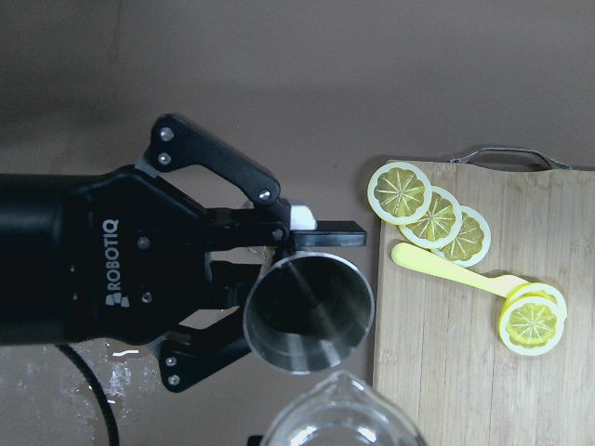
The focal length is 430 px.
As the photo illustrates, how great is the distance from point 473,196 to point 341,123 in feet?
0.46

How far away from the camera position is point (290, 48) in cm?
41.7

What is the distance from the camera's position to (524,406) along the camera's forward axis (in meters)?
0.40

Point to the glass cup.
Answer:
(338, 423)

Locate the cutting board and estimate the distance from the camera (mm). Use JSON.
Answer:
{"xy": [447, 372], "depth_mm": 397}

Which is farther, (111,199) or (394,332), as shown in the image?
(394,332)

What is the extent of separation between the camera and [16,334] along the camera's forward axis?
0.17m

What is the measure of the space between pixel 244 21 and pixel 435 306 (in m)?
0.33

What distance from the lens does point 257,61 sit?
41.7 cm

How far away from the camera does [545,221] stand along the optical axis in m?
0.40

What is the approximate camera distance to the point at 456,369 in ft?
1.30

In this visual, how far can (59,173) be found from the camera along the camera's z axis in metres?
0.41

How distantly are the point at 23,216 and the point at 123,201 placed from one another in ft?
0.12

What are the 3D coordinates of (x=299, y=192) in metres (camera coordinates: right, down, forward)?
(0.001, -0.028, 0.415)

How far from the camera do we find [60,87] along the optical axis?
0.42 m

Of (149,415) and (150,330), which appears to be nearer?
(150,330)

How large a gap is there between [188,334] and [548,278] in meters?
0.34

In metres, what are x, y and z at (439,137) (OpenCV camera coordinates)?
(0.136, -0.082, 0.415)

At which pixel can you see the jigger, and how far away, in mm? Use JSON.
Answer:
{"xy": [309, 311], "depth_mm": 188}
